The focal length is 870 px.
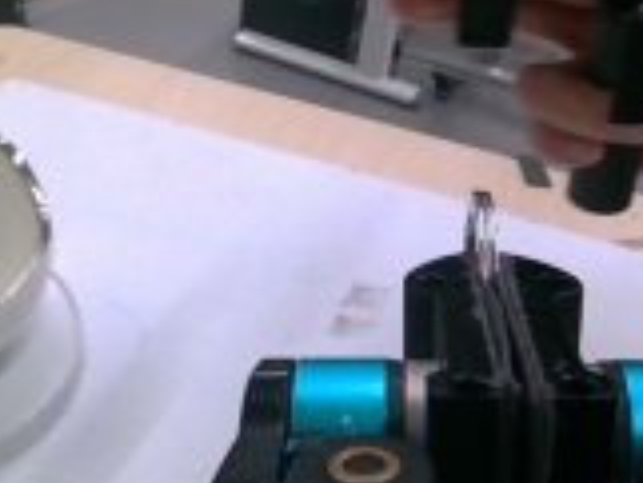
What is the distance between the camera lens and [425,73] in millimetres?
2317

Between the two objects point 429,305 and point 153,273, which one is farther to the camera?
point 153,273

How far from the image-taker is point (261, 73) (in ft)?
7.43

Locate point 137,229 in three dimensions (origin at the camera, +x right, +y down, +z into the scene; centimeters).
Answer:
(-10.5, -0.6, 51.5)

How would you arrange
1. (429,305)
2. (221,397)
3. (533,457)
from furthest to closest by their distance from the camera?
(221,397)
(429,305)
(533,457)

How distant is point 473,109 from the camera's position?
7.322 feet

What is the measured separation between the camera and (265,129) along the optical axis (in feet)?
2.20

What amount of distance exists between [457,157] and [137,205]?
0.27 meters

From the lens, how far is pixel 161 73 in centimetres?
73.0

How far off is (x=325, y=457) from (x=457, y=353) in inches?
0.87

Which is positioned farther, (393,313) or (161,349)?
(393,313)

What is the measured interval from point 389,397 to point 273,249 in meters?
0.43

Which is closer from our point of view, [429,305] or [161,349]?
[429,305]

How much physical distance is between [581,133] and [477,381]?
0.21 metres

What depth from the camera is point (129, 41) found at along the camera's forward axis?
2.30 meters

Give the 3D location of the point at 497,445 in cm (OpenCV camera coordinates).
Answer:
(1.7, 1.9, 8.1)

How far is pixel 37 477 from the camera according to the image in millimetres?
364

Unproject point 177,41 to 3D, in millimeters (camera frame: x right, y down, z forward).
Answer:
(-368, -521, 2349)

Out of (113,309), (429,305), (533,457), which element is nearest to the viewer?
(533,457)

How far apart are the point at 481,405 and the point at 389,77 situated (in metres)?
2.21

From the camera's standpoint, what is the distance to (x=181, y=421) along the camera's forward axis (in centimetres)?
40.0

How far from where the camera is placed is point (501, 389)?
82 millimetres

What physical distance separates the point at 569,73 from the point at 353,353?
0.21 metres
